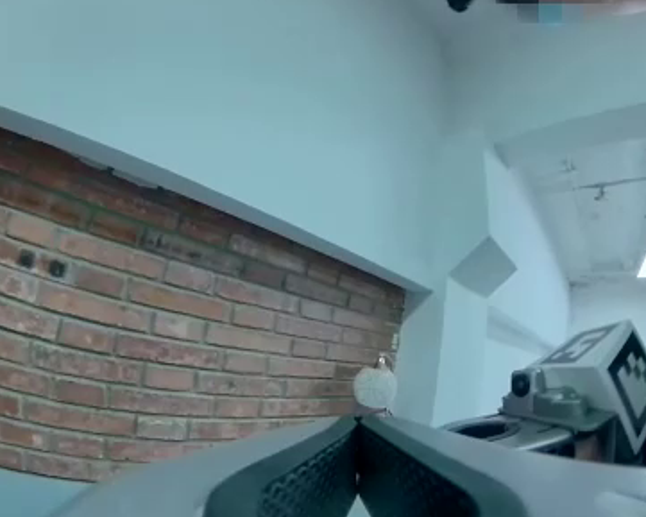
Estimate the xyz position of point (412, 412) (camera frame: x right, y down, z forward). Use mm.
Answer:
(326, 576, 872)

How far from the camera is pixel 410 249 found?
92.6 cm

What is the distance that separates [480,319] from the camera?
107.8cm

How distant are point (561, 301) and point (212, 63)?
4.732m

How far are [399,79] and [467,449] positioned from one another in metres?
1.357

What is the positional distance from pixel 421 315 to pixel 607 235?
4039 mm

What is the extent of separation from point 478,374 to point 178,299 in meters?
1.189

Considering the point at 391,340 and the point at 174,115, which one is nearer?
the point at 174,115

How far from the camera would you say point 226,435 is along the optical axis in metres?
0.599

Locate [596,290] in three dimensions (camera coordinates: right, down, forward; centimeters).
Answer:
(532.4, 48.8, 370.4)

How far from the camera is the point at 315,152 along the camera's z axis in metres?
0.729

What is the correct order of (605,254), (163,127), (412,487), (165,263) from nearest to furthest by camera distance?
(412,487), (163,127), (165,263), (605,254)

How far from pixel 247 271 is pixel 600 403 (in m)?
0.723

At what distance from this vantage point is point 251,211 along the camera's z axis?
24.68 inches

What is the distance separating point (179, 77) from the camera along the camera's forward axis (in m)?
0.527

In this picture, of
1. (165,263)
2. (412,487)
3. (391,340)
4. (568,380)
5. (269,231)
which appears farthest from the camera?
(391,340)

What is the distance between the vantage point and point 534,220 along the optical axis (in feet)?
7.877

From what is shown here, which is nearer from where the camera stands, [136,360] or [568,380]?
[568,380]

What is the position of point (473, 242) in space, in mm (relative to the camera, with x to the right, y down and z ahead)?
(551, -70, 906)

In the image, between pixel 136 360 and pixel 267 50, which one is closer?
pixel 136 360

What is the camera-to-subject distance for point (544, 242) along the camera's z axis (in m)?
2.642

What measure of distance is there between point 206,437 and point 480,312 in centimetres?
116.1

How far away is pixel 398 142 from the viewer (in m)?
0.980
